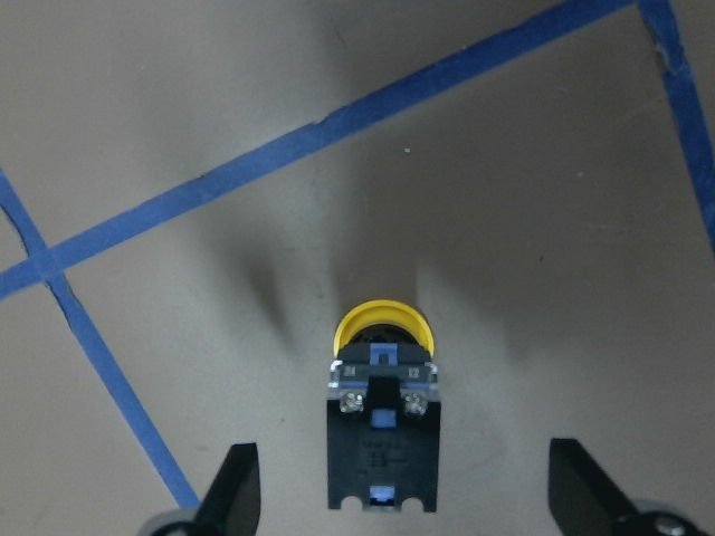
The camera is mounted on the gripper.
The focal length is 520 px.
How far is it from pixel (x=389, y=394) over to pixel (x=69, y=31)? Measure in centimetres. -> approximately 16.2 centimetres
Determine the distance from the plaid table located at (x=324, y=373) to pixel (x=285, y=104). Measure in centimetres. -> No plaid table in view, so I can't say.
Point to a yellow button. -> (x=379, y=430)
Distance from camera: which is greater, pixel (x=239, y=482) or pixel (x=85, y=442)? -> pixel (x=85, y=442)
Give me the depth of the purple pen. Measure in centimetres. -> I'd need a view that shows the purple pen, and this one doesn't.
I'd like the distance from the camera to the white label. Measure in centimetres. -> No white label in view, so I can't say.
